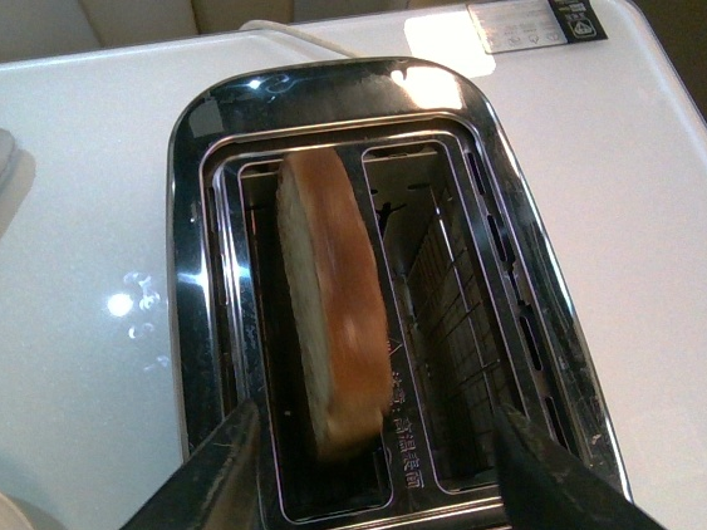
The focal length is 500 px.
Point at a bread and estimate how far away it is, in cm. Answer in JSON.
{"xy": [333, 303], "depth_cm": 15.6}
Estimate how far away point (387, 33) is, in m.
0.504
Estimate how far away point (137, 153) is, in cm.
44.5
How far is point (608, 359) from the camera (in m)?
0.390
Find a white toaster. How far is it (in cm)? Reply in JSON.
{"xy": [190, 251], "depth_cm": 19.8}
